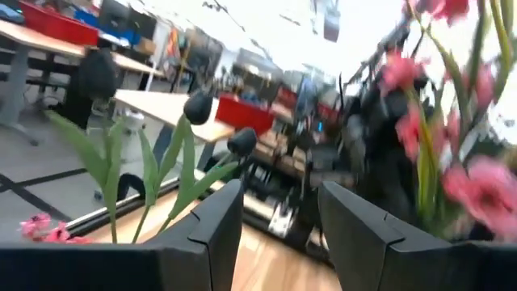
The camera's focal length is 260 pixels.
1. How much approach distance remains between the fingertips and the leaf located at <149, 161>?
About 20.3 cm.
2. I want to touch the green stem located at <148, 207>. How should I move, in my own frame?
Move 14.5 cm left, 11.8 cm down and 17.1 cm forward.
3. To grab the leaf located at <149, 161>, do I steer left or right?
Left, that's it.
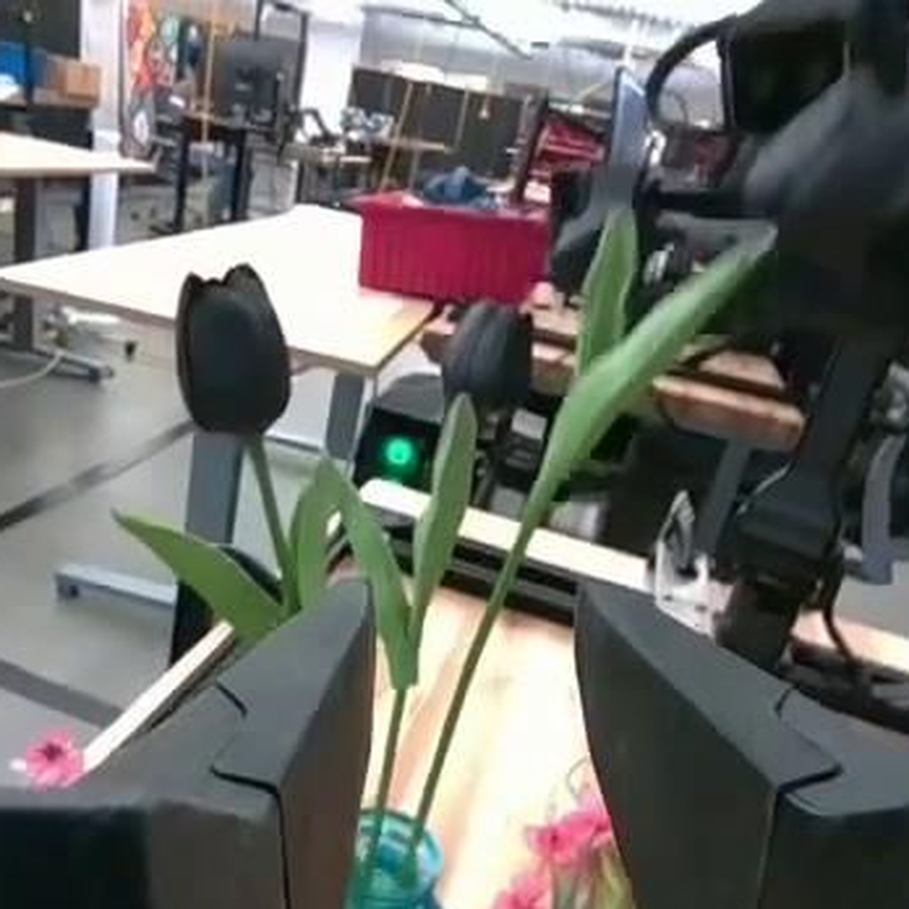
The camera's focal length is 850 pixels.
4. How much approach distance remains between the fingertips and the small teal vase located at <398, 902>?
About 14.3 cm.
5. To grab the small teal vase located at <398, 902>, do I steer left or right?
Left, that's it.
